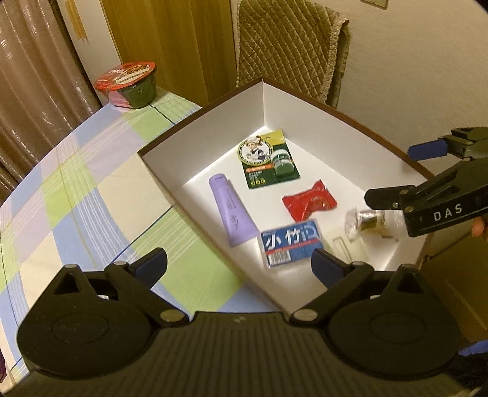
Measured end to end, the blue card pack is approximately 7.9cm.
The camera's distance to the desk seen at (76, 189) comes out to 40.8cm.
